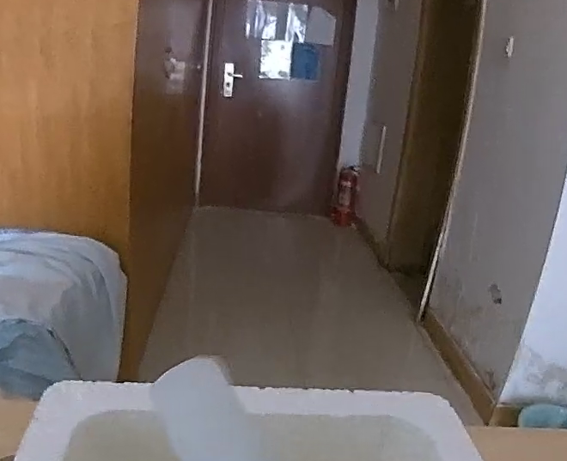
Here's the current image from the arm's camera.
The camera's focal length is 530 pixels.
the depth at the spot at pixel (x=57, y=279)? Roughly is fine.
125 cm

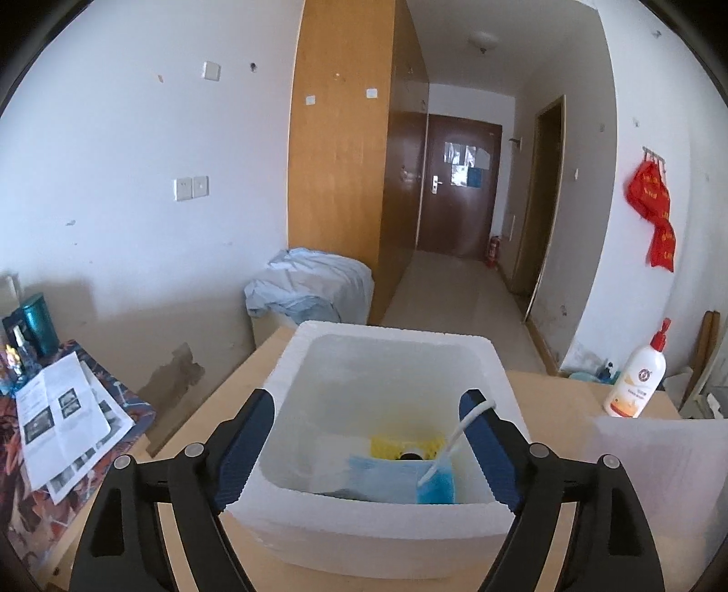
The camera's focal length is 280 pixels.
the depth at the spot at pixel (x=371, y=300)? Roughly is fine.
167 cm

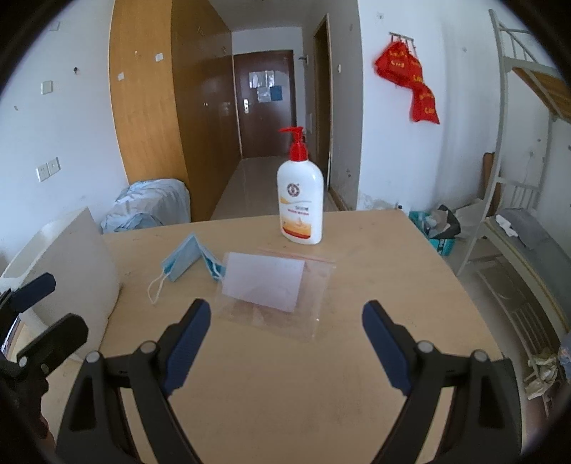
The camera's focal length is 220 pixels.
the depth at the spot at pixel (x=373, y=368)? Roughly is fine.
20 cm

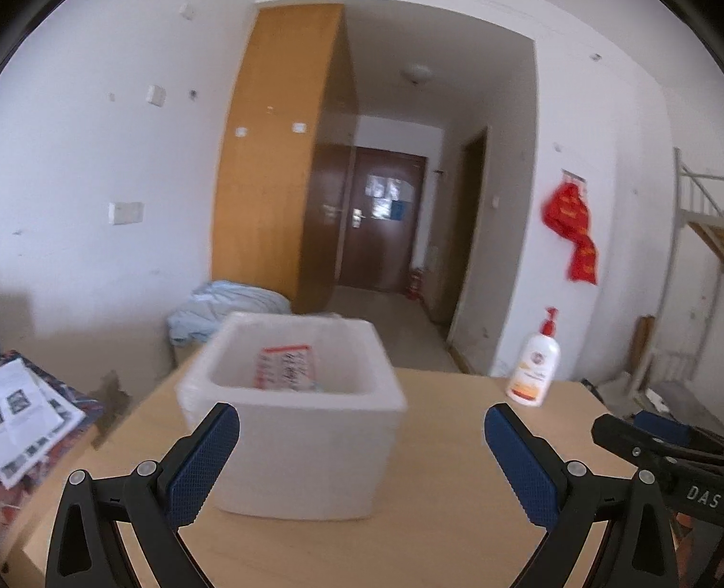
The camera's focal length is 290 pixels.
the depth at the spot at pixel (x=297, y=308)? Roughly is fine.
180 cm

